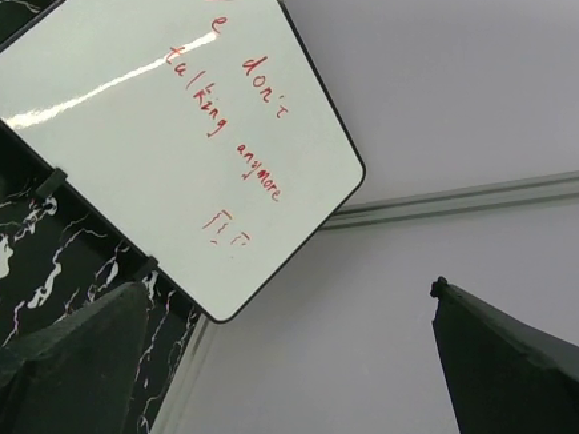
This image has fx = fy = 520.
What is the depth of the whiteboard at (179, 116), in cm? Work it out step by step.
Real span ≈ 29.2 cm
Edge pixels: (94, 205), (284, 8)
Span in the image = sqrt((284 - 94)^2 + (205 - 8)^2) = 274 px
Distance from the camera = focal length * real span / span in the image = 520 * 29.2 / 274 = 55.4 cm
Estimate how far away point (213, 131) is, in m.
0.575
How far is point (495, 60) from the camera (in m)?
0.583
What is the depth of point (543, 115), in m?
0.618
